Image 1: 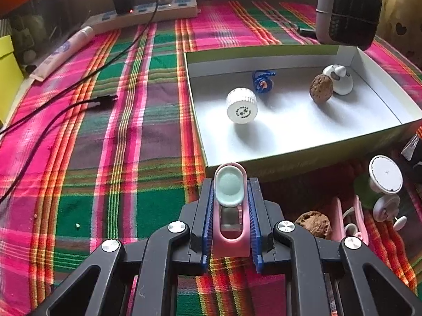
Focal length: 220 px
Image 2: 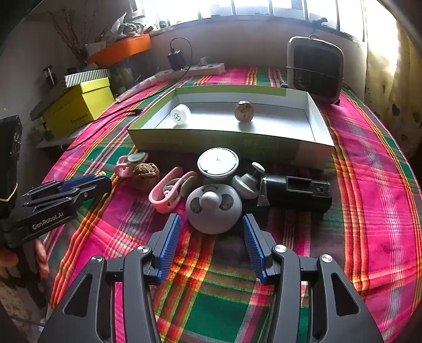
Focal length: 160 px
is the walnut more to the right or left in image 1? right
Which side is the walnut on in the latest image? left
